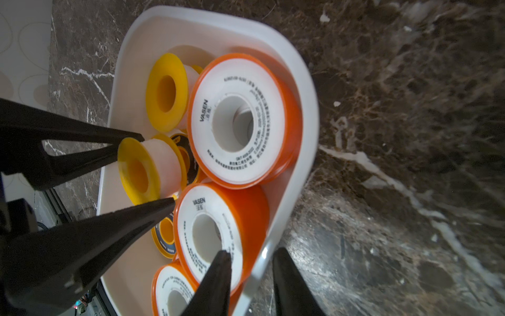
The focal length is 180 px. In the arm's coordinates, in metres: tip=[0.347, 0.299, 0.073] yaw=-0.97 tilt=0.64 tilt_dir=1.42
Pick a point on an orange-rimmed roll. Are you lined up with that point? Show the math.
Orange-rimmed roll: at (227, 134)
Spot straight below the gripper: (252, 257)
Error right in the picture ≈ -0.025 m
Error up in the picture ≈ 0.063 m
Picture right, in the arm's axes = (cos(yaw), sin(yaw)) = (cos(-0.97), sin(-0.97)) = (0.565, -0.825)
Picture up, in the arm's axes = (-sin(yaw), cos(yaw)) = (0.825, 0.565)
Move = error right × picture right + error up × picture up = -0.025 × (0.565, -0.825) + 0.063 × (0.825, 0.565) = (0.038, 0.056) m
Goal = tip + move = (0.347, 0.299) + (0.038, 0.056) = (0.385, 0.355) m
Distance to move = √(0.038² + 0.056²) = 0.068 m
Lined up (within 0.02 m)? 0.068 ≥ 0.02, so no
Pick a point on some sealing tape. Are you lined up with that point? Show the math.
Sealing tape: at (172, 77)
Spot straight below the gripper: (252, 257)
Error right in the picture ≈ -0.076 m
Error up in the picture ≈ 0.105 m
Picture right, in the arm's axes = (cos(yaw), sin(yaw)) = (cos(-0.97), sin(-0.97)) = (0.565, -0.825)
Picture up, in the arm's axes = (-sin(yaw), cos(yaw)) = (0.825, 0.565)
Move = error right × picture right + error up × picture up = -0.076 × (0.565, -0.825) + 0.105 × (0.825, 0.565) = (0.044, 0.122) m
Goal = tip + move = (0.347, 0.299) + (0.044, 0.122) = (0.391, 0.421) m
Distance to move = √(0.044² + 0.122²) = 0.130 m
Lined up (within 0.02 m)? 0.130 ≥ 0.02, so no
